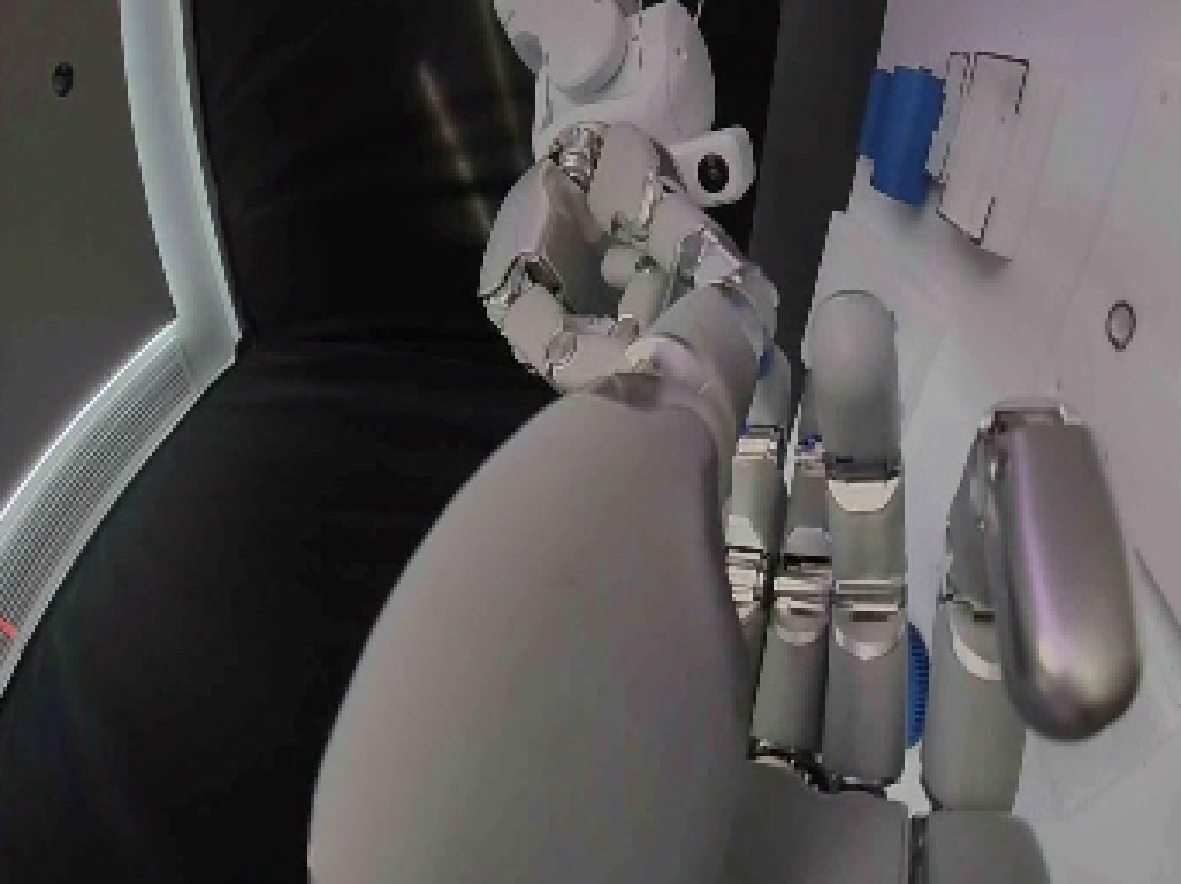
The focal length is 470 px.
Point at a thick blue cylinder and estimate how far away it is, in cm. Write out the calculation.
Location: (903, 126)
Endpoints: (896, 198), (919, 69)
Span in the image = sqrt((919 - 896)**2 + (198 - 69)**2) = 131 px
True span ~ 6.0 cm
Distance from the camera = focal length * true span / span in the image = 470 * 6.0 / 131 = 21.5 cm
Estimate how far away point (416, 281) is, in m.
1.23
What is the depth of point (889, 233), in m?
0.27
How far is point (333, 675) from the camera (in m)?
0.68
